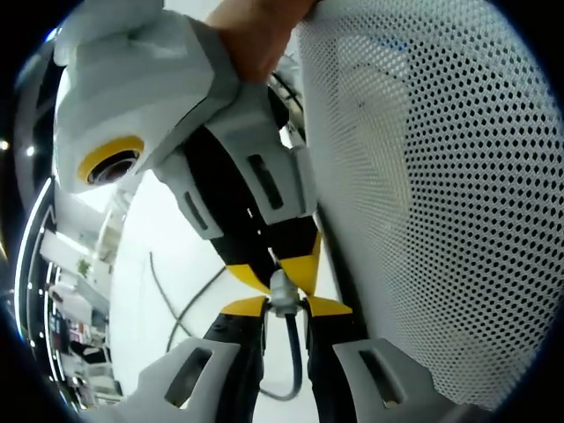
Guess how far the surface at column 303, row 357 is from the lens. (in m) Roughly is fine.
0.18 meters
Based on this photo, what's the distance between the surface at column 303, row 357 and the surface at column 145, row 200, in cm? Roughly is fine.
105 centimeters
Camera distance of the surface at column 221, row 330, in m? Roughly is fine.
0.07 meters
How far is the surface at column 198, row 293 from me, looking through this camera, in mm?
311 millimeters
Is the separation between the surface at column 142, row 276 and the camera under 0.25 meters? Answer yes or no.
no
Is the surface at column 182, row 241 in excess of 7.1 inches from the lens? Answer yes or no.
yes
